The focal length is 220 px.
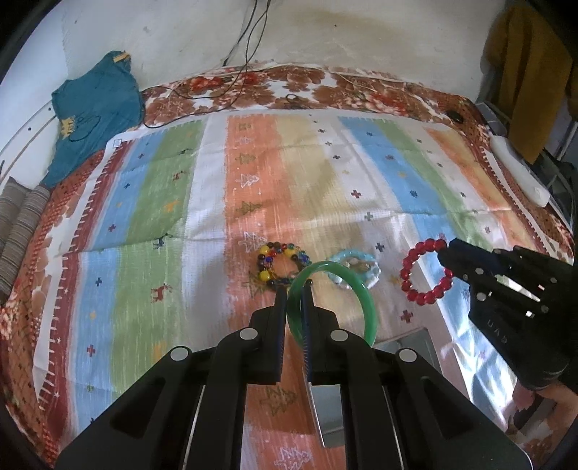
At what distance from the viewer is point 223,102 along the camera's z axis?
0.586 m

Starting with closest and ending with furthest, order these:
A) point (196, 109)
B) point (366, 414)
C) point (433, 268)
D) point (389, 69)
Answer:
point (366, 414)
point (433, 268)
point (196, 109)
point (389, 69)

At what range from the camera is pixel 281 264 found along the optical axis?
0.309m

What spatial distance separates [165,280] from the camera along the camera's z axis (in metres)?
0.271

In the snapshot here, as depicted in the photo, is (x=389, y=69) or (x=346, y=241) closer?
(x=346, y=241)

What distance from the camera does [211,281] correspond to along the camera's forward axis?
27.9 centimetres

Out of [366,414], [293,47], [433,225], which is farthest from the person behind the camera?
[293,47]

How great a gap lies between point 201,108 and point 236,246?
0.532 m

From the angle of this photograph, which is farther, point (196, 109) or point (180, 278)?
point (196, 109)

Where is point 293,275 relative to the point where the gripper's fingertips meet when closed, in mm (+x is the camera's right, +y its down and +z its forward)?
(1, 15, 170)

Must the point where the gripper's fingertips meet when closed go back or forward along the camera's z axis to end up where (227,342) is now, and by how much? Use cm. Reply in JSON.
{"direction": "back", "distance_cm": 6.4}

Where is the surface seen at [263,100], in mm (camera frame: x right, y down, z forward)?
(-93, -439, 605)

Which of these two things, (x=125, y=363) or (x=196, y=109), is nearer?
(x=125, y=363)

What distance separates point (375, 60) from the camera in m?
0.688

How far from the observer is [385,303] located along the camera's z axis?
280mm

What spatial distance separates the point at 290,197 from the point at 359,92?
615 mm

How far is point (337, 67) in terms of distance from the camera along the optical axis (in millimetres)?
715

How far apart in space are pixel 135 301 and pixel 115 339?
0.068 m

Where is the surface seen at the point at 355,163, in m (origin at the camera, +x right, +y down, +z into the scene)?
(0.134, -0.161, 0.445)

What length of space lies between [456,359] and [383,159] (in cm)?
43.7

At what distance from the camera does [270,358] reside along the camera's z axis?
0.211 ft

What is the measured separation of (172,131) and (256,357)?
2.050 ft

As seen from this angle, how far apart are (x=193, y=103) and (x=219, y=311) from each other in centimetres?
67.1

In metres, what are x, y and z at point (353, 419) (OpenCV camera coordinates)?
(0.014, 0.042, 0.037)

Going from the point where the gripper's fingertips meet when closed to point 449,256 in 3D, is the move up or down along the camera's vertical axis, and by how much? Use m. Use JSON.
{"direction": "up", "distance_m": 0.020}

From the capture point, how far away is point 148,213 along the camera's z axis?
33.4 centimetres

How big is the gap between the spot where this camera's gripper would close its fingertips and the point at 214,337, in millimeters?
164
